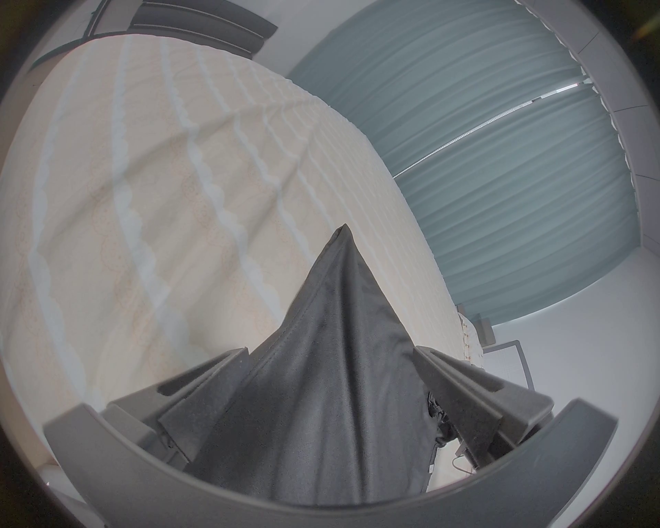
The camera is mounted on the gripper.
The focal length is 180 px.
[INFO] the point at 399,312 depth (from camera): 33.2 centimeters
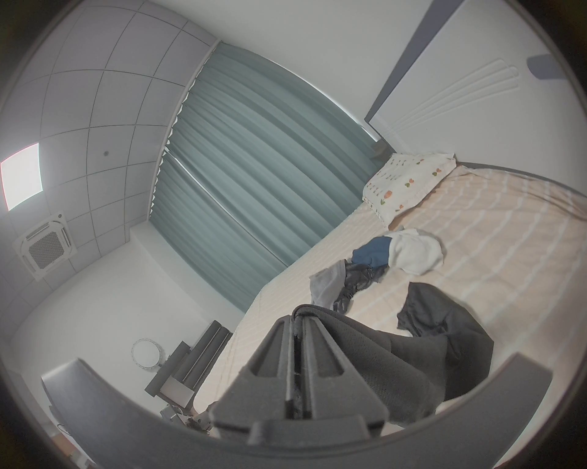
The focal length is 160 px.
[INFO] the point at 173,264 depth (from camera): 247.7 centimeters
